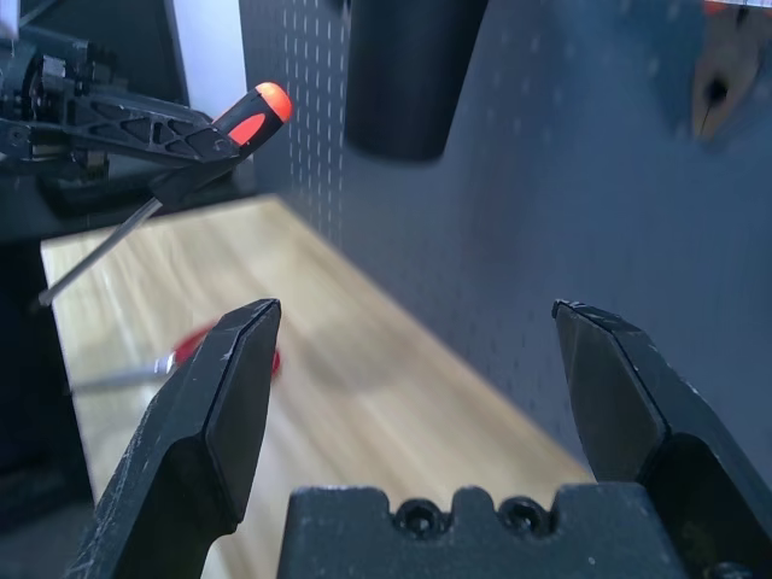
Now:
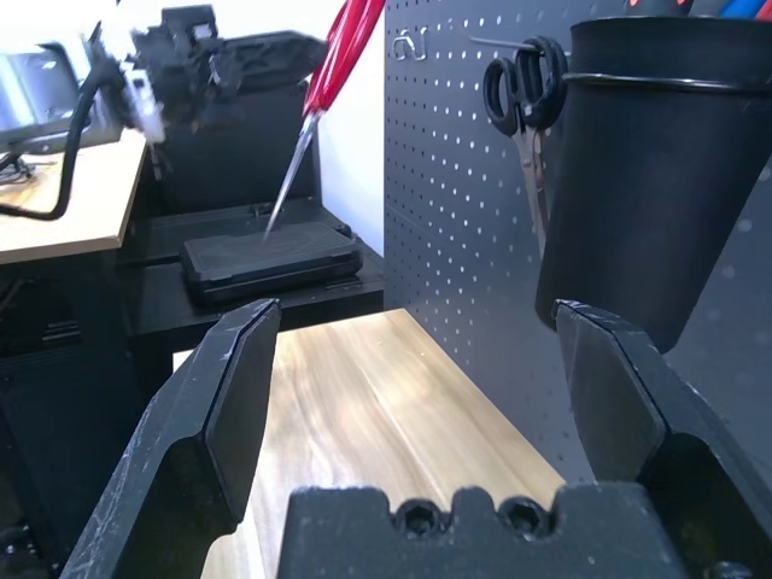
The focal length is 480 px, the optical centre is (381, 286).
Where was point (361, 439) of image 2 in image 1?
[236, 298]
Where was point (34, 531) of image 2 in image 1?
out of view
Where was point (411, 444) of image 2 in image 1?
[281, 297]
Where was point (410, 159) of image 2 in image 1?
[266, 46]
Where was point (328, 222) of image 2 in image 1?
[198, 127]
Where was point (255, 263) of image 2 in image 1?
[120, 166]
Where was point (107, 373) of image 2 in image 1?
out of view
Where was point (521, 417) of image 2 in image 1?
[372, 269]
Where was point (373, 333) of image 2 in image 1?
[245, 218]
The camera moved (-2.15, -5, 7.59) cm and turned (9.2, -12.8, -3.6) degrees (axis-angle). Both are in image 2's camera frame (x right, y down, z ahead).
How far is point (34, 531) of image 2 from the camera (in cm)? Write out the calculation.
In image 1: out of view, so can't triangulate
Depth ~ 83.2 cm
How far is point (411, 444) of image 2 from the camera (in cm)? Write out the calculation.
In image 1: (281, 297)
Lens distortion: small
Without the rotation = (281, 297) rotated by (-9.2, 12.8, 3.6) degrees = (386, 371)
Parallax in y = 371 - 444 = -73 px
Pixels from centre = 371 - 286 = 85 px
Depth = (focal length * move down - pixels from centre * move ahead) / parallax = (480 * (-5) - 85 * 7.59) / (-73) = (-2400 - 645.15) / (-73) = -3045.15 / (-73) = 41.7 cm
